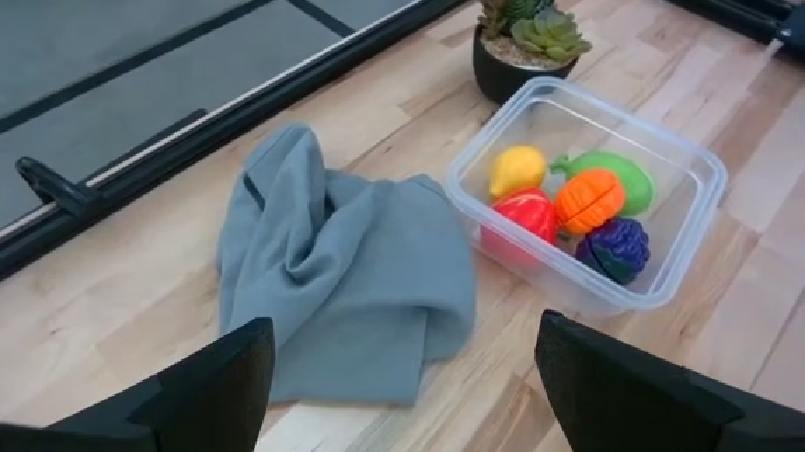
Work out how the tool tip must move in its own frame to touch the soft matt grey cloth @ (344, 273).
left 2.1 cm / down 5.6 cm / forward 17.7 cm
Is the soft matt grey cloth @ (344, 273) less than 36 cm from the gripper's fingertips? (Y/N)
Y
